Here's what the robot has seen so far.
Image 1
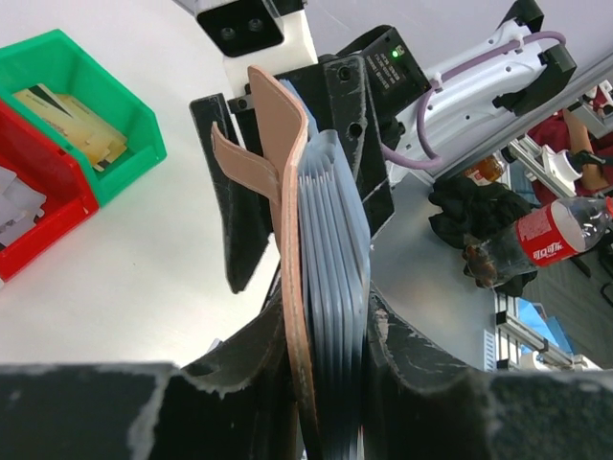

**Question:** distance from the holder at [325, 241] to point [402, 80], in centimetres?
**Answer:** 25.7 centimetres

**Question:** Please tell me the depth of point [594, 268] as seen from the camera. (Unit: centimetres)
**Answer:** 367.0 centimetres

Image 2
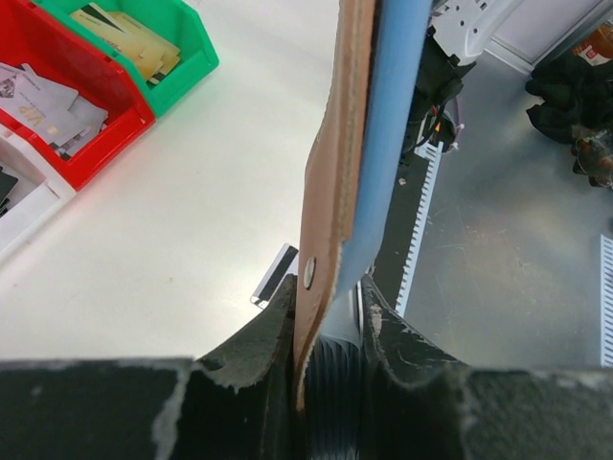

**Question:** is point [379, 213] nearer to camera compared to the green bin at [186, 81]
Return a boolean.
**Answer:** True

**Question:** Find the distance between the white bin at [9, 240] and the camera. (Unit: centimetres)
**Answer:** 39.1 centimetres

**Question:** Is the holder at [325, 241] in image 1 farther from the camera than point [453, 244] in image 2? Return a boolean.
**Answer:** False

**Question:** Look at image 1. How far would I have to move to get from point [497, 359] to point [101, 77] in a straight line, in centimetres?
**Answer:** 83.9 centimetres

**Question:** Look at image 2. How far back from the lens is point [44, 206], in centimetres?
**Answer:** 41.0 centimetres

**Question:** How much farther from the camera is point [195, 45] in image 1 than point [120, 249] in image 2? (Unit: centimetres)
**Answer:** 28.6 centimetres

